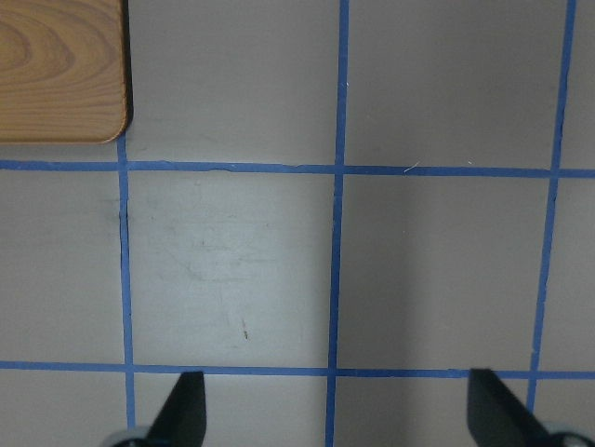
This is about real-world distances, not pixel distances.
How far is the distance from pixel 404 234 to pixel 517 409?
0.376 meters

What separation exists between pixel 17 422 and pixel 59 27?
46.1 cm

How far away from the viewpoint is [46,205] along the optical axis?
1.578 feet

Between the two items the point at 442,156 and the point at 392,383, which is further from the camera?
the point at 392,383

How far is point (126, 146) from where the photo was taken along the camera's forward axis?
1.550 feet

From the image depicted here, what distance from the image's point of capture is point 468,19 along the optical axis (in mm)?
455

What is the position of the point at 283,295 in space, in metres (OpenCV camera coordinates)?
(-0.021, 0.084, 0.495)

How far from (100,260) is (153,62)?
0.745 feet

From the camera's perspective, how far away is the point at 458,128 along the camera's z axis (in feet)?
1.543

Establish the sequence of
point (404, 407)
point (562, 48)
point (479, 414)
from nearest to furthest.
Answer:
point (479, 414) < point (562, 48) < point (404, 407)

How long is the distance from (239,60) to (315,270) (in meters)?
0.244

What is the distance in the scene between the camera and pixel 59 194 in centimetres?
47.9

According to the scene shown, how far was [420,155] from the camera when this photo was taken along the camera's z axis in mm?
474

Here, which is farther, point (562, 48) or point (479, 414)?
point (562, 48)

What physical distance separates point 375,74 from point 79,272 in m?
0.398

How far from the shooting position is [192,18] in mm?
455

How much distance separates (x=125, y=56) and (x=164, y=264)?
229mm

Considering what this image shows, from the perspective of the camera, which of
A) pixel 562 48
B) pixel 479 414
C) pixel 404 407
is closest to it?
pixel 479 414

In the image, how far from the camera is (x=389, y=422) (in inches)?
20.35

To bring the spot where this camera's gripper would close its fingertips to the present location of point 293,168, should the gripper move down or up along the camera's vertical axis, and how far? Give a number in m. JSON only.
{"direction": "up", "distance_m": 0.119}

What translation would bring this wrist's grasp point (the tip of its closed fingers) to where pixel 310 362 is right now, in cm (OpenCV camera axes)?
(-0.2, 10.6, 34.6)

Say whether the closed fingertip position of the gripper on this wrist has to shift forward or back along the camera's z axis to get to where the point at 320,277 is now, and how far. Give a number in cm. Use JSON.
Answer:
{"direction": "forward", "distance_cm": 33.2}

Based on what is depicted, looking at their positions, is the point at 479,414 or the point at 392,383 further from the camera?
the point at 392,383

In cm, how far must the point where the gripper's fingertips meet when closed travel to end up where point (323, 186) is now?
33.3

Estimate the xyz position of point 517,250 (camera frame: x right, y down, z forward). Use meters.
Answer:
(0.245, 0.032, 0.489)

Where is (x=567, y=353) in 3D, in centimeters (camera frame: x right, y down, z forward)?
(31.4, 15.4, 50.6)

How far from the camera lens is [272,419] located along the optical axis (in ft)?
1.694
